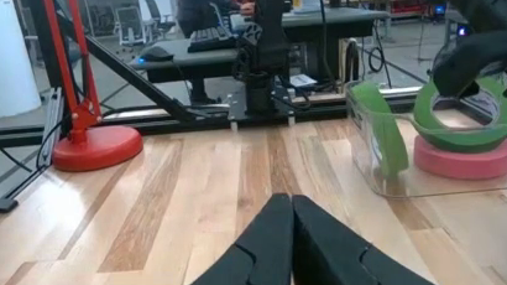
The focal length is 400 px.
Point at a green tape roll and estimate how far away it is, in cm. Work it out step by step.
Location: (391, 153)
Endpoints: (363, 82), (398, 171)
Size in the image = sqrt((398 - 363)^2 + (171 - 82)^2) = 96 px
Physical size ≈ 11.3 cm
Distance from the camera = focal length * physical size / size in the image = 400 * 11.3 / 96 = 47.1 cm
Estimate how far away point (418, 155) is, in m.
0.537
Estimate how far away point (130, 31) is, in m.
4.209
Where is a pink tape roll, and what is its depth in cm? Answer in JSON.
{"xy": [487, 165], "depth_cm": 48.3}
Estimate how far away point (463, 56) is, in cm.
31.0
